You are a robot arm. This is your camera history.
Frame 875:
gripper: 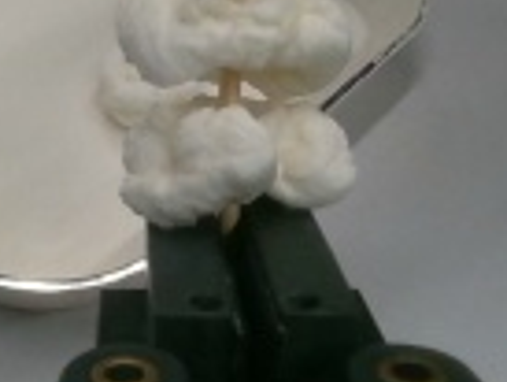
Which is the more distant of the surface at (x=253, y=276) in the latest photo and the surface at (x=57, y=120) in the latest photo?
The surface at (x=57, y=120) in the latest photo.
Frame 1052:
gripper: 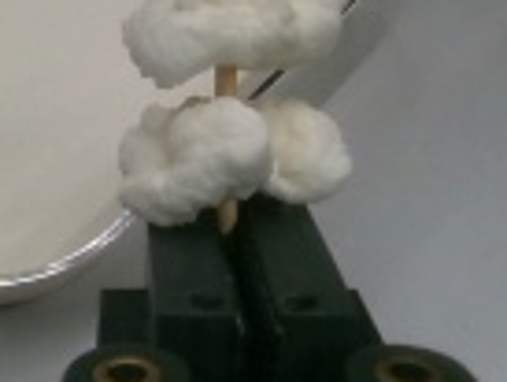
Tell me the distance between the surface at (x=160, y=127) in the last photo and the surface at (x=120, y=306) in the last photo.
2.2 centimeters.
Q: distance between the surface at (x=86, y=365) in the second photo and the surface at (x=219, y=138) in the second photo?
3.1 centimeters.
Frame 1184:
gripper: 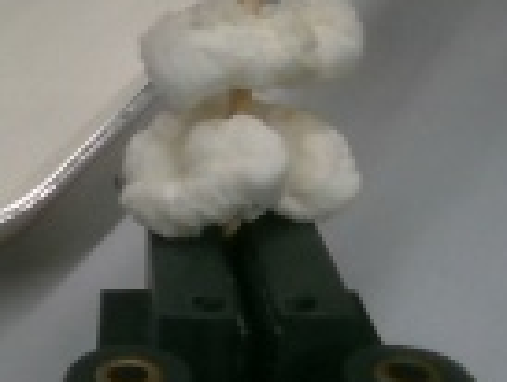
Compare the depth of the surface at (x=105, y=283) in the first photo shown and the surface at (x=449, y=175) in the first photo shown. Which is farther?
The surface at (x=449, y=175) in the first photo shown.
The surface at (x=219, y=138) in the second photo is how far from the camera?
9.0 centimeters.
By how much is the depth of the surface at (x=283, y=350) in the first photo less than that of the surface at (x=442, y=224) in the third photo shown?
7.8 centimeters.
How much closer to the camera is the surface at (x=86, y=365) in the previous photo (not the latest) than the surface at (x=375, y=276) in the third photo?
7.4 centimeters.
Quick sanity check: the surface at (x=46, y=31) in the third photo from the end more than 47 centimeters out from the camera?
Nope.
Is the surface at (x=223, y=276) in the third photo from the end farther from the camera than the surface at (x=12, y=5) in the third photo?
Nope.
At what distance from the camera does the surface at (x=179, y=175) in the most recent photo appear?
8.8 centimeters.
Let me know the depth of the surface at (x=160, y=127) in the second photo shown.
9.6 centimeters.
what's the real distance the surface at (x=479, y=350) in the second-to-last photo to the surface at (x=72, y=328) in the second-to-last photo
7.5 centimeters.
